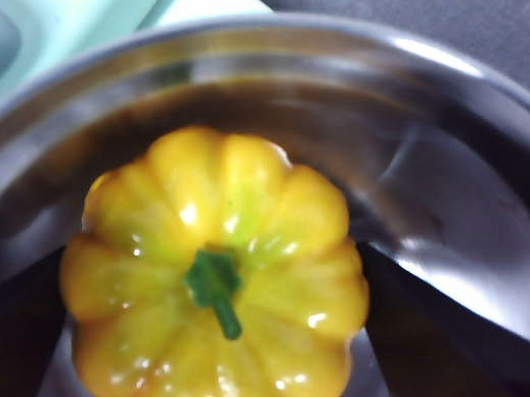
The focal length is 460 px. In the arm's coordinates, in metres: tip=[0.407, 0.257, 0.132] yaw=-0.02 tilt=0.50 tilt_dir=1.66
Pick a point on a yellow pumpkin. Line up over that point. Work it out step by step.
Yellow pumpkin: at (214, 214)
Spot straight below the gripper: (215, 260)
Error right in the picture ≈ 0.001 m
Error up in the picture ≈ 0.012 m
Picture right, in the arm's axes = (cos(yaw), sin(yaw)) = (cos(-0.02), sin(-0.02)) = (1.000, -0.020)
Picture up, in the arm's axes = (-sin(yaw), cos(yaw)) = (0.020, 1.000)
Move = error right * picture right + error up * picture up = 0.001 * (1.000, -0.020) + 0.012 * (0.020, 1.000) = (0.001, 0.012) m
New position = tip + move = (0.407, 0.257) + (0.001, 0.012) = (0.408, 0.269) m
Length of the move = sqrt(0.001^2 + 0.012^2) = 0.012 m
Lined up to begin with (within 0.02 m)? 0.012 < 0.02, so yes
